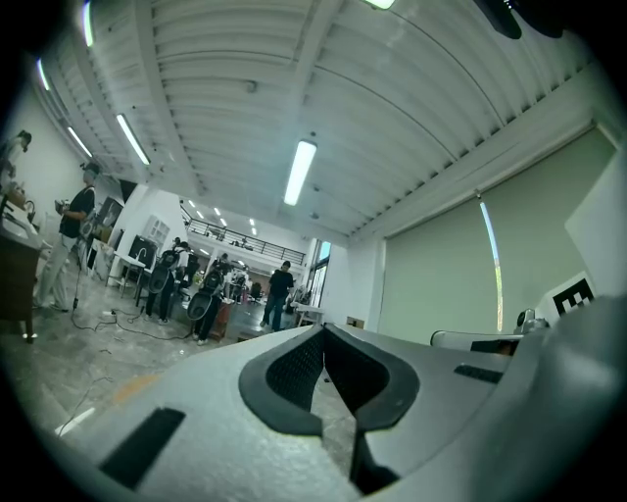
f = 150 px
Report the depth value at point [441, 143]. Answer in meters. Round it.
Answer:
1.10 m
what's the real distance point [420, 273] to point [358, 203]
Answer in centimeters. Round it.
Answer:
148 cm
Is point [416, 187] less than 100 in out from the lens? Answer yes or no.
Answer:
yes
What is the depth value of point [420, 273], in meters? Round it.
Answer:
1.80 m
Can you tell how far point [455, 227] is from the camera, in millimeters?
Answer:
1452 mm
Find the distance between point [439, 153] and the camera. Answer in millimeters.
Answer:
1213 mm
